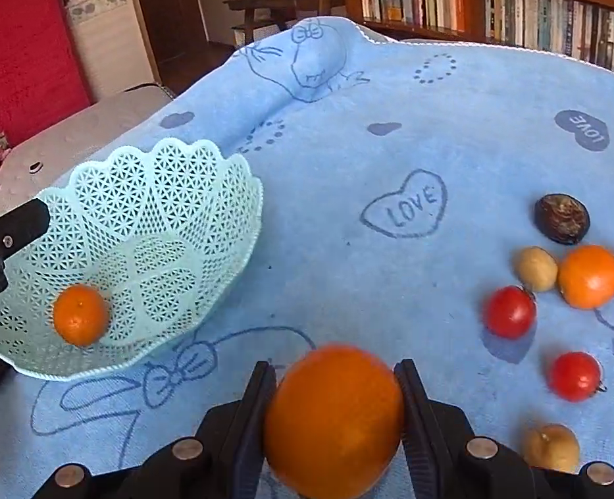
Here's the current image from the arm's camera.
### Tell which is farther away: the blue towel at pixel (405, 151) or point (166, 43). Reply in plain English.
Of the pair the blue towel at pixel (405, 151) and point (166, 43), the one farther out is point (166, 43).

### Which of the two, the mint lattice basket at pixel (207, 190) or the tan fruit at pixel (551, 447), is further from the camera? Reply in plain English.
Of the mint lattice basket at pixel (207, 190) and the tan fruit at pixel (551, 447), the one farther from the camera is the mint lattice basket.

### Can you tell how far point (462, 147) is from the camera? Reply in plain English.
The distance from the camera to point (462, 147) is 33.7 centimetres.

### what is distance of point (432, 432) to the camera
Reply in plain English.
From the lens, point (432, 432) is about 7.8 centimetres away.

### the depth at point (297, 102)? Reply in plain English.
In this image, the depth of point (297, 102) is roughly 43.4 centimetres.

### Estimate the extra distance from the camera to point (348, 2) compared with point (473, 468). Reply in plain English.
The depth of point (348, 2) exceeds that of point (473, 468) by 173.9 centimetres.

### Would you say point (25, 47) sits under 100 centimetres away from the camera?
No

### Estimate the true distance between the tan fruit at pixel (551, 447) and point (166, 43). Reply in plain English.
In the real scene, the tan fruit at pixel (551, 447) and point (166, 43) are separated by 582.8 centimetres, point to point.

